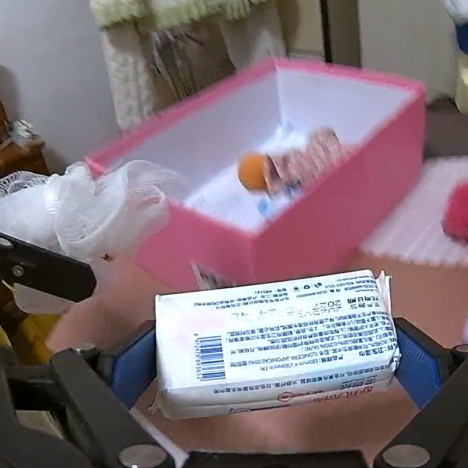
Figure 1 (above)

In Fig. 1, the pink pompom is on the right.
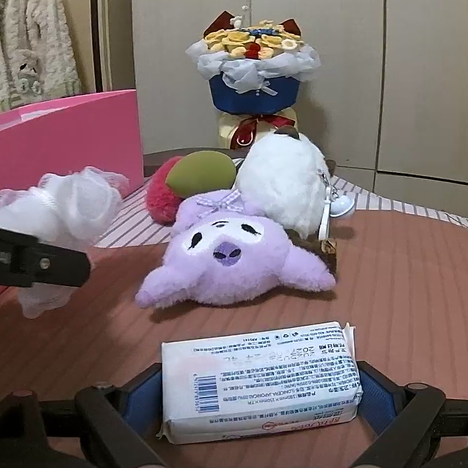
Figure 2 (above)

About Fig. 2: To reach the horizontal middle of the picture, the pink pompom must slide right.
